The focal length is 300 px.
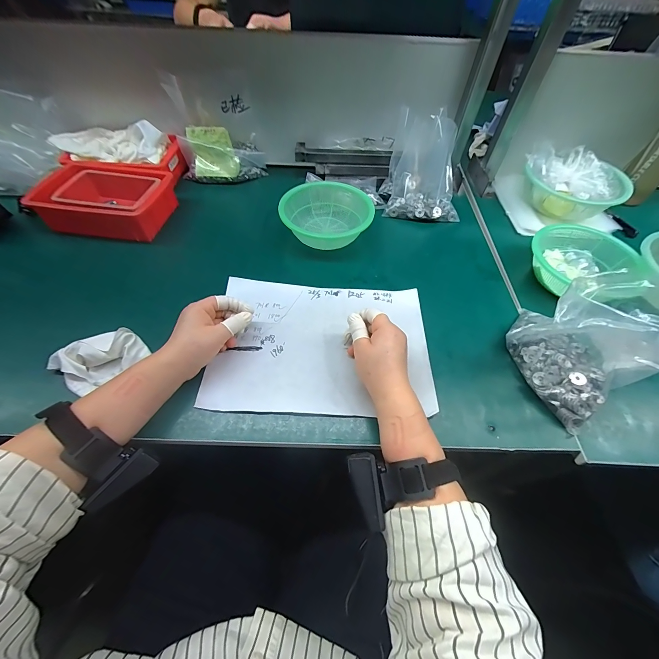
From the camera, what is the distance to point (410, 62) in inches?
26.57

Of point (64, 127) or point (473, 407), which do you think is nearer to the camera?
point (473, 407)

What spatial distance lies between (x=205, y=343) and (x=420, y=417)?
25.5 cm

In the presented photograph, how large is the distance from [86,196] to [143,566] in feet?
2.079

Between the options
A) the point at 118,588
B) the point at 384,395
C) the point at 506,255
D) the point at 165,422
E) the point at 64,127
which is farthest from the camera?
the point at 64,127

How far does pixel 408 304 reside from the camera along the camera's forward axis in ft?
1.509

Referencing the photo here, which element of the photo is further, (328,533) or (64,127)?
(64,127)

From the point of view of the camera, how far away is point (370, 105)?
70.7 cm

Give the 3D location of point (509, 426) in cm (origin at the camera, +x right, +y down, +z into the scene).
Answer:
(21.6, 11.7, 35.5)

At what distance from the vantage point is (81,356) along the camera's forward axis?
14.34 inches

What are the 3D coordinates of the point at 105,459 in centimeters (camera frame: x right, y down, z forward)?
(-22.4, 13.1, 29.8)

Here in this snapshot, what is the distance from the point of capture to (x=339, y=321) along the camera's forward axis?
0.437 m

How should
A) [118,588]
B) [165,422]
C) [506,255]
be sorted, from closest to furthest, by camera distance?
[165,422] → [118,588] → [506,255]

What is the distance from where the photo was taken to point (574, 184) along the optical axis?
0.602 metres

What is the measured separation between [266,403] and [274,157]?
1.803ft

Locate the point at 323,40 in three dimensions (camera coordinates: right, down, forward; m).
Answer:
(-0.011, -0.564, 0.591)

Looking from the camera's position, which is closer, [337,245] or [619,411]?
[619,411]

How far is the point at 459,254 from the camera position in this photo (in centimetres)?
53.0

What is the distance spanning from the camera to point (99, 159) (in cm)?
57.4

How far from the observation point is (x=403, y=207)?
58.7 cm

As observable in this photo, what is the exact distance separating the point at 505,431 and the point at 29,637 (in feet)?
1.599

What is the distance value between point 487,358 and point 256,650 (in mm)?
435

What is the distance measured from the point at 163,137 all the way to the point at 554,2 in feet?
2.293
